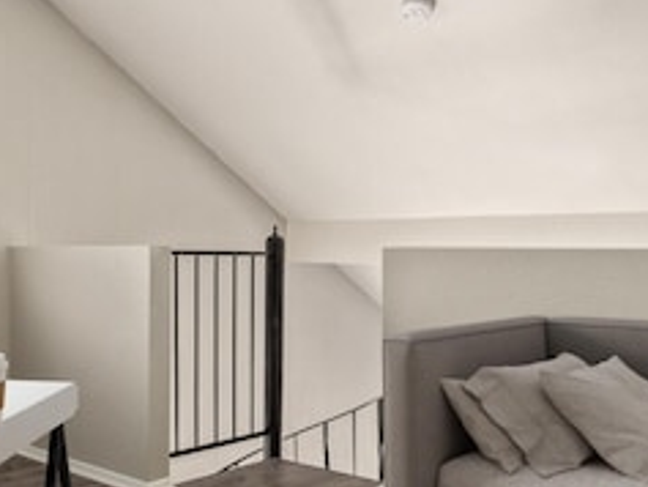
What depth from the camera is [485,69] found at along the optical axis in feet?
14.7

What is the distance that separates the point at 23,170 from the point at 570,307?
2.94m

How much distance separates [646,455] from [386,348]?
78 cm

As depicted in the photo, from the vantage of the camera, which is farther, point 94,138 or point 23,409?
point 94,138

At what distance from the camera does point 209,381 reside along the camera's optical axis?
599cm

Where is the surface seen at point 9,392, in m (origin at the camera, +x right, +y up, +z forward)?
(-0.94, -0.45, 2.41)

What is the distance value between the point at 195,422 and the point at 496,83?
270cm

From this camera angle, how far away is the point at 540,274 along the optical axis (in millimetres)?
4031

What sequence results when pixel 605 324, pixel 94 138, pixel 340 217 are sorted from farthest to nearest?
1. pixel 340 217
2. pixel 94 138
3. pixel 605 324

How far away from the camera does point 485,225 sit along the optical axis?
5683 mm

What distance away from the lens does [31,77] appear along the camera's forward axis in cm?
483

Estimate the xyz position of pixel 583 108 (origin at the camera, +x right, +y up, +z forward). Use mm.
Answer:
(1194, 656, 4543)

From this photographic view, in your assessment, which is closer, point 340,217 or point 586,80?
point 586,80

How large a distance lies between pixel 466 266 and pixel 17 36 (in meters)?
2.81

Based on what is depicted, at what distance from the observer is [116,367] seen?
402 cm

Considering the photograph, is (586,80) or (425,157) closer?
(586,80)

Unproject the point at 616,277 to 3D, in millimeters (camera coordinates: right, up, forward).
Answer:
(1128, -139, 3832)

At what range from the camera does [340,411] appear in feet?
22.5

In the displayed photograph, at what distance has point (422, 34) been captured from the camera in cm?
438

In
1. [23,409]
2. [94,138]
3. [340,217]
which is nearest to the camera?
[23,409]

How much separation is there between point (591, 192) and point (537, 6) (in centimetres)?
146

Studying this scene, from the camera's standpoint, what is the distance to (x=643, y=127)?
455cm

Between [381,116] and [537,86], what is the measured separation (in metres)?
0.90
